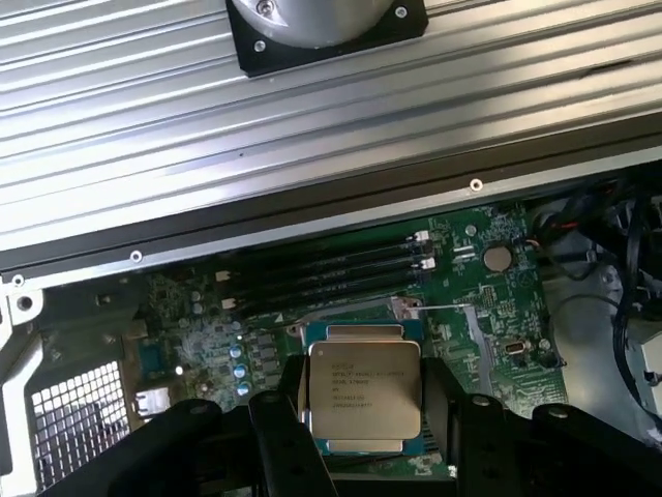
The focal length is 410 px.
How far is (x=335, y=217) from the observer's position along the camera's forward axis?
158 mm

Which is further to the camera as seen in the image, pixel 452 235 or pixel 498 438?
pixel 452 235

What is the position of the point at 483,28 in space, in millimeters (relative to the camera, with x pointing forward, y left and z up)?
(334, -127, 186)

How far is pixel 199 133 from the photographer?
0.34 m

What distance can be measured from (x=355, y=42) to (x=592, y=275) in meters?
0.26

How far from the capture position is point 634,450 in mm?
81

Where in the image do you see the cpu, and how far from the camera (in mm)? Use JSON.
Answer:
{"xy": [363, 389], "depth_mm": 134}

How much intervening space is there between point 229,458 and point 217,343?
22.6 cm

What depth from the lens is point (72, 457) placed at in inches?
8.12

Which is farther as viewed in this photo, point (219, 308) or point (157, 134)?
point (157, 134)

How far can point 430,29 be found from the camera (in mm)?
336

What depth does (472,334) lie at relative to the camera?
0.991 ft

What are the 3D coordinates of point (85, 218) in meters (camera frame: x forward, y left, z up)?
(0.345, 0.210, 0.029)

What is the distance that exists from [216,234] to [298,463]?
10.3 cm

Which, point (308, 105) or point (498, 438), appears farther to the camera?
point (308, 105)

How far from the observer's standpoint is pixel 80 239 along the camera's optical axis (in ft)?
0.53

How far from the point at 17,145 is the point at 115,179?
0.314 feet

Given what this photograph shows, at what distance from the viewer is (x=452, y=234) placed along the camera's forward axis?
12.04 inches
